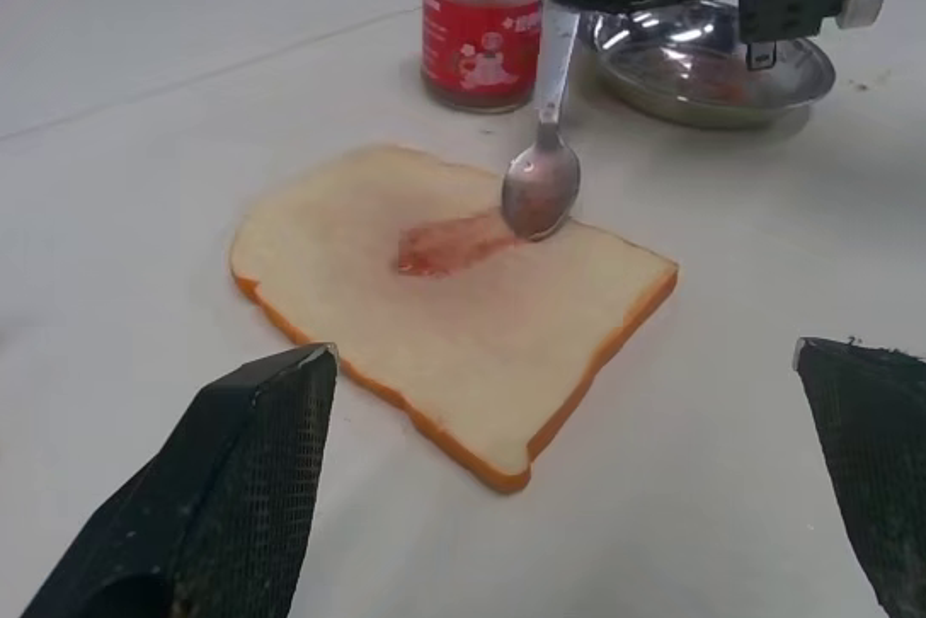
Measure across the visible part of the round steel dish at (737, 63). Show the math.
Actual size: about 12.5 cm
Endpoints: (594, 63), (831, 63)
Size in the image = 831 - 594 = 237 px
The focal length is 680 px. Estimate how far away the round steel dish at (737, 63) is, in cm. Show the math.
Distance = focal length * actual size / size in the image = 680 * 12.5 / 237 = 35.9 cm
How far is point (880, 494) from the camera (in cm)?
7.9
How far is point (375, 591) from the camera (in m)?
0.16
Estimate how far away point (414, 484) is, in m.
0.18
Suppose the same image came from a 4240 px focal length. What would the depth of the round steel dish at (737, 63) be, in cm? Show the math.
Distance = focal length * actual size / size in the image = 4240 * 12.5 / 237 = 223.6 cm
